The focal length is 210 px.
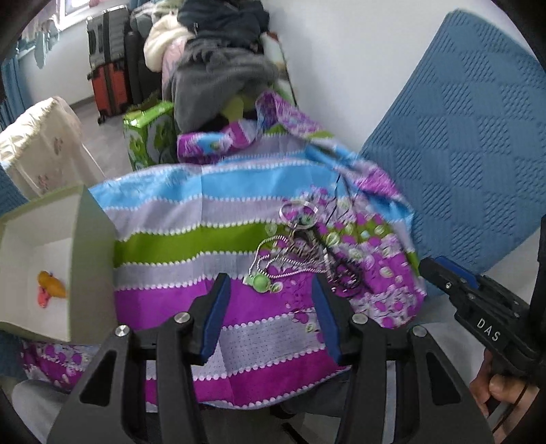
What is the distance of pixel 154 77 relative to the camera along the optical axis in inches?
34.40

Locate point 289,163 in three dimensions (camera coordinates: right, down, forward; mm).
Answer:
(37, -120, 393)

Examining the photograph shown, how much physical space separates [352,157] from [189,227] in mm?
343

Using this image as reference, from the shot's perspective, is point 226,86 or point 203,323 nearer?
point 203,323

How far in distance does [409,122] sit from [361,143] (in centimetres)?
20.7

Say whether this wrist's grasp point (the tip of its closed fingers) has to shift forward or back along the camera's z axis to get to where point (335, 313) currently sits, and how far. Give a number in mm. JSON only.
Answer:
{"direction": "back", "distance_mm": 48}

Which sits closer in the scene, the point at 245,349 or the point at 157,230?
the point at 245,349

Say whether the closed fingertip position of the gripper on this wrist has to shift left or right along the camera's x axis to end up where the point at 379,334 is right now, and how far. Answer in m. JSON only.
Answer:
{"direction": "right", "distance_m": 0.042}

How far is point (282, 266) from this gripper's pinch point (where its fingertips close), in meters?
0.16

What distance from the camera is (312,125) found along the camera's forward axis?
0.51m

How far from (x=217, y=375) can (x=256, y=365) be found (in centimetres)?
4.9

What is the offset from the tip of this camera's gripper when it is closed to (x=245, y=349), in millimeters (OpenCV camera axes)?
(-29, 112, 85)

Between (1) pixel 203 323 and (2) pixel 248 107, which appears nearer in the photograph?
(1) pixel 203 323

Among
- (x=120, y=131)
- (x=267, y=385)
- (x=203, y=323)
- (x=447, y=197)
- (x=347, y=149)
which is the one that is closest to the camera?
(x=203, y=323)

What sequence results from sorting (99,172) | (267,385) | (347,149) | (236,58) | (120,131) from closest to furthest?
(267,385)
(347,149)
(236,58)
(99,172)
(120,131)

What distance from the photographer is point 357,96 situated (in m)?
0.45

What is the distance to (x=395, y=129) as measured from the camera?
319 millimetres

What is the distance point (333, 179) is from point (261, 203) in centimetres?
16.0

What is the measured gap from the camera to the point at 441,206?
271 mm

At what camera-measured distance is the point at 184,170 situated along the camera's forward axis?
340 mm

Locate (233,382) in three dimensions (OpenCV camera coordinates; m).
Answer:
(-0.041, 0.177, 0.185)

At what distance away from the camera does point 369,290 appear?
29.7 cm

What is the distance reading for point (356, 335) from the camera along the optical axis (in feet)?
0.23

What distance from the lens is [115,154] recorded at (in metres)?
0.89

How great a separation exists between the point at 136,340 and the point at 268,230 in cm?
25.6

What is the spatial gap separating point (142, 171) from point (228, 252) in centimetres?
23.2

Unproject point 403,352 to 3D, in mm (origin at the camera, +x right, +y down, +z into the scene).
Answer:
(53, 51, 60)
